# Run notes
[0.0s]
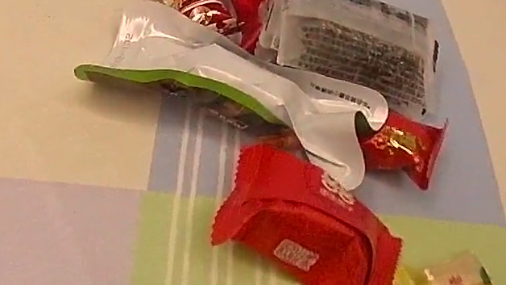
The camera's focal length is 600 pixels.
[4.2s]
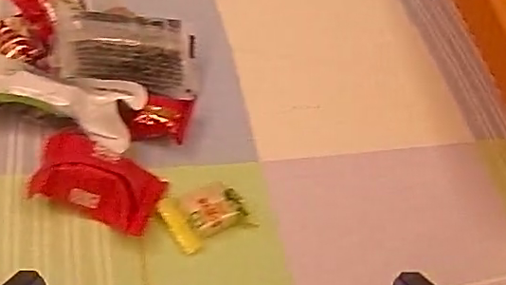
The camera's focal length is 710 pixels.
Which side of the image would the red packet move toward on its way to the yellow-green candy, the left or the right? right
